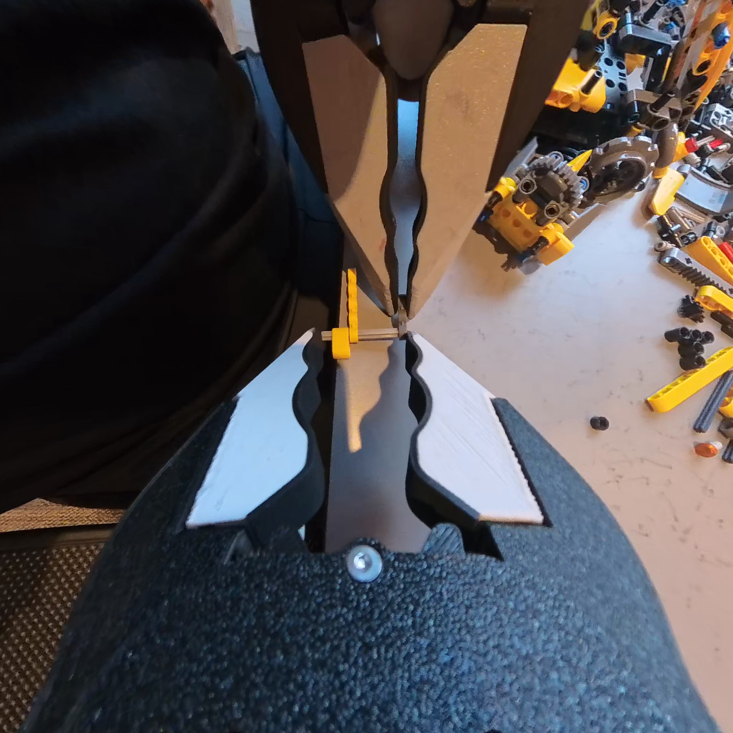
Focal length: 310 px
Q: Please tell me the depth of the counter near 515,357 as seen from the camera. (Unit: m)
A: approximately 0.168 m
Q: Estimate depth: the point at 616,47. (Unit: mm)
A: approximately 181 mm
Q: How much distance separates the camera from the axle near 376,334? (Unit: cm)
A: approximately 15.5 cm
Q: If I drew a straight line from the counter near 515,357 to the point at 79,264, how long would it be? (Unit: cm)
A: approximately 19.7 cm
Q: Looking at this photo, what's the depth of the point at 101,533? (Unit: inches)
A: approximately 6.1 in
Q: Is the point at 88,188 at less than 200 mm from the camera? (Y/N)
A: Y
